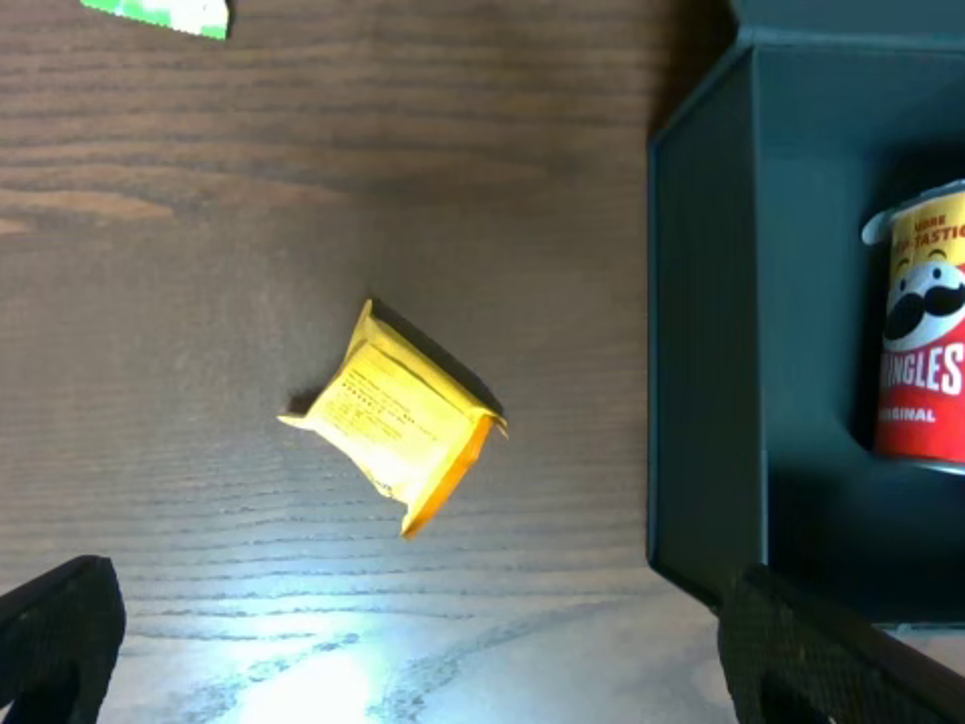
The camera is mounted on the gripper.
> Along the gripper's pointing direction, how far is the fingertip plane from the small yellow foil packet? I need it in cm.
14.2 cm
> Could you work out how far sideways the hand must move to line up with the small yellow foil packet? I need it in cm.
left by 0.7 cm
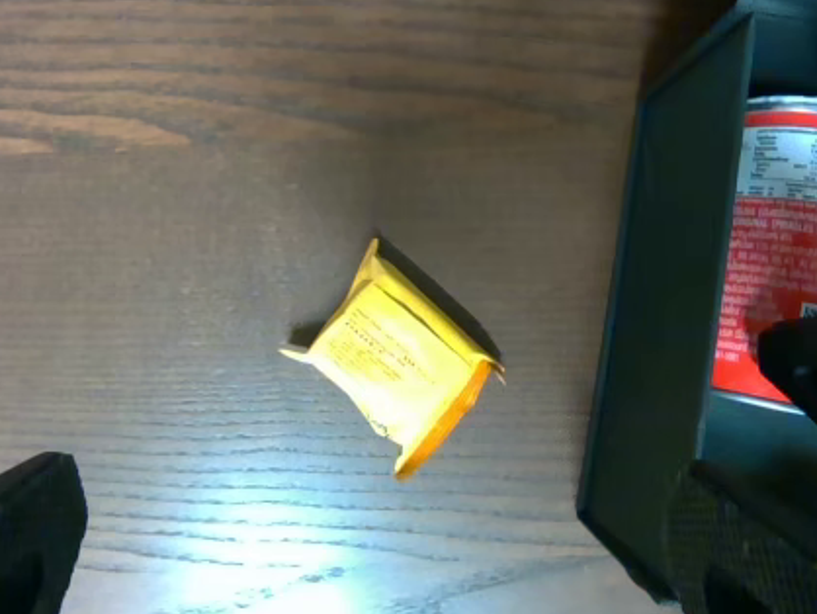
> Along the gripper's pointing direction, how far is the fingertip plane from the small yellow foil packet? I need it in cm.
13.1 cm
> Could you work out how far sideways the hand must move to line up with the small yellow foil packet? I need it in cm.
right by 0.9 cm
